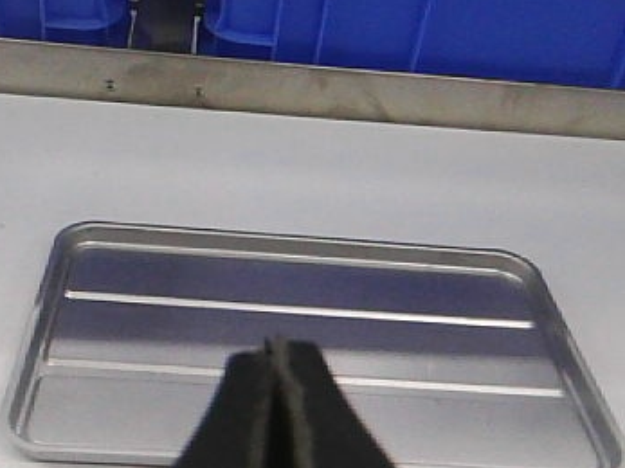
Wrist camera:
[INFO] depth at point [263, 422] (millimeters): 94
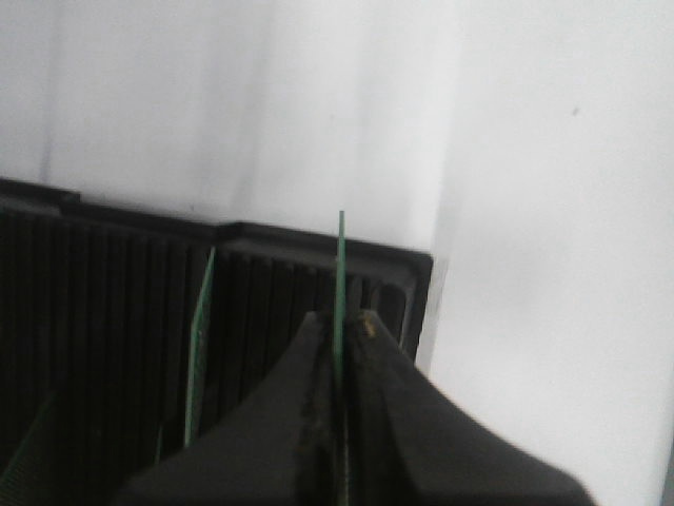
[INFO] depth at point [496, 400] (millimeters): 227
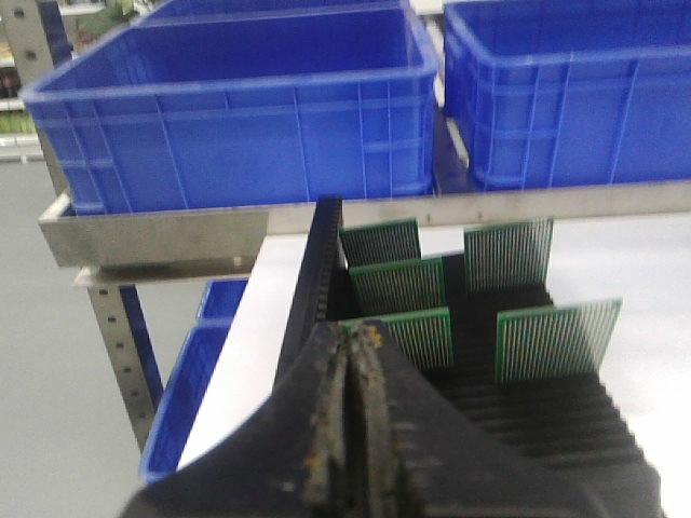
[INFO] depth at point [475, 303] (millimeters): 401
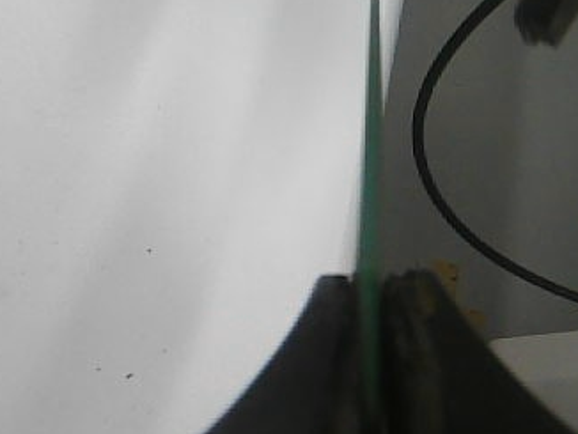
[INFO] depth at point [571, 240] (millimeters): 1162
